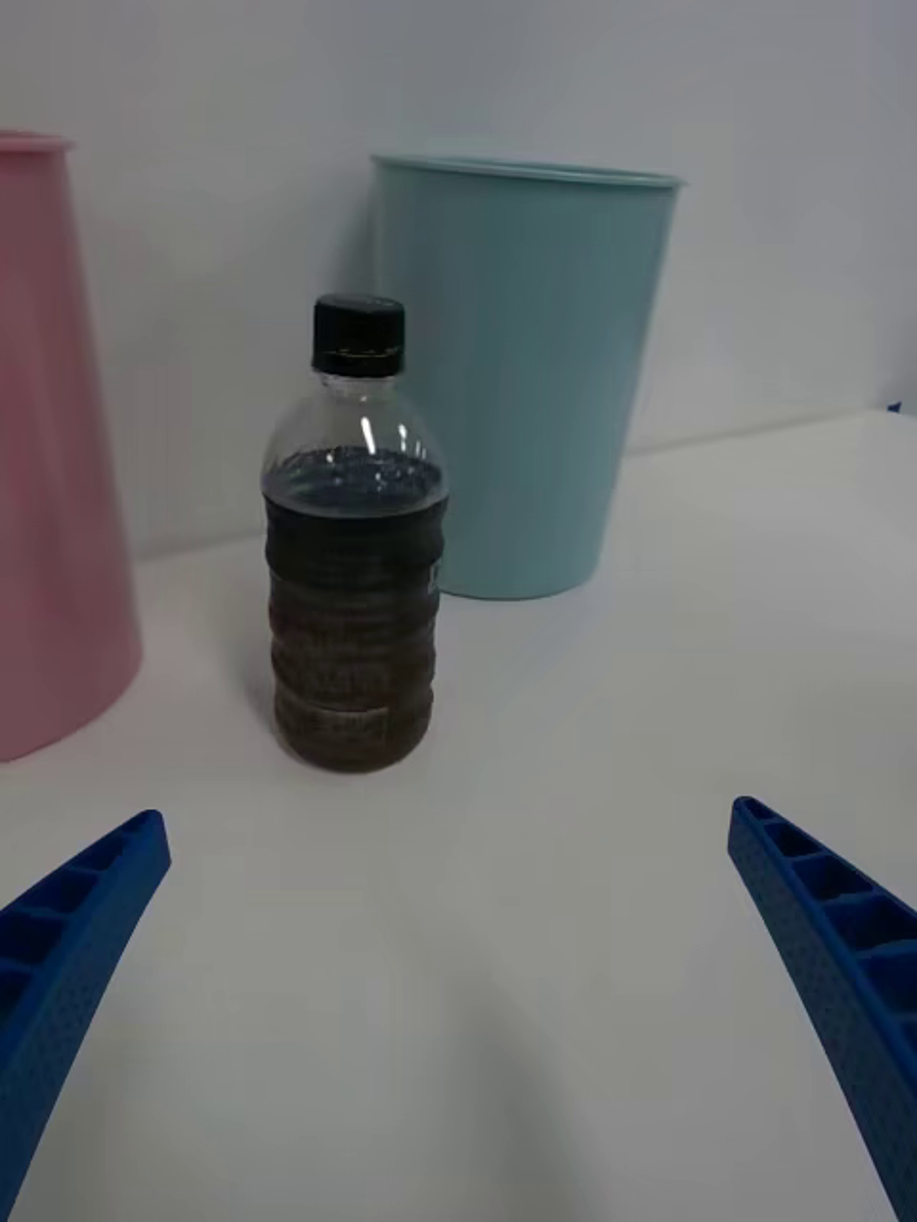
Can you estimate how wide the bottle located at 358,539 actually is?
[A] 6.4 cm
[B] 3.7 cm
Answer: [A]
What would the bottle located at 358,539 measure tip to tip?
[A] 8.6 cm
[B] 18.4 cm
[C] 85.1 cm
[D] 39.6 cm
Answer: [B]
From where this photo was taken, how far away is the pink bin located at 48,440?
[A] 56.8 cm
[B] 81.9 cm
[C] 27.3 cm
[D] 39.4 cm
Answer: [C]
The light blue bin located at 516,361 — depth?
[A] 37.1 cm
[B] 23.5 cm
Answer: [A]
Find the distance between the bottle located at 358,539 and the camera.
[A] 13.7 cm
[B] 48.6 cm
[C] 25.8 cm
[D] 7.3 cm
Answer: [C]
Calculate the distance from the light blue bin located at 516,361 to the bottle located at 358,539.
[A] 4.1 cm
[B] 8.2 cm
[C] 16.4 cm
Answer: [C]
